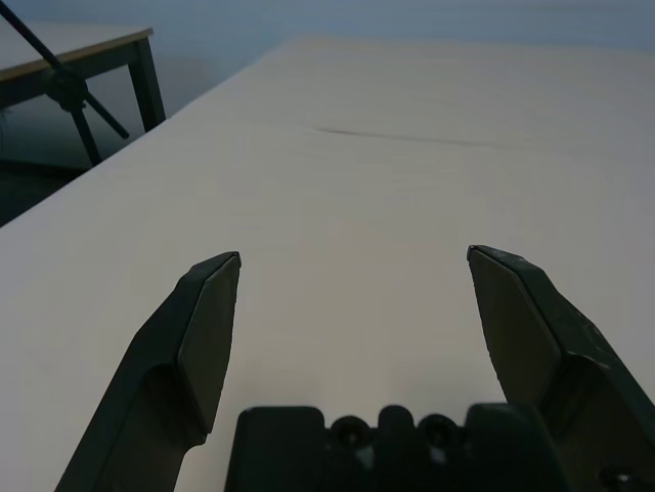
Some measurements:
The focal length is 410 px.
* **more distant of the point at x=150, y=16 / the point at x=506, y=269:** The point at x=150, y=16
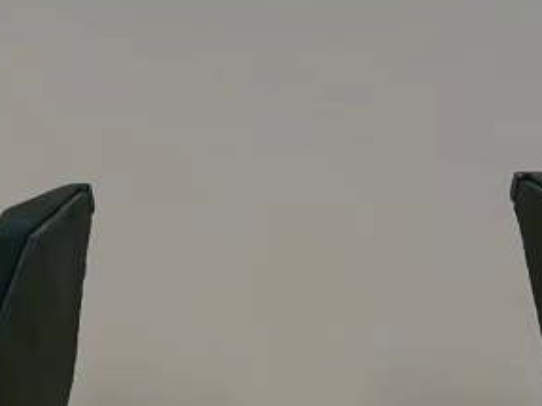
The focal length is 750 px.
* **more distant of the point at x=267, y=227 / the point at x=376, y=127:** The point at x=376, y=127
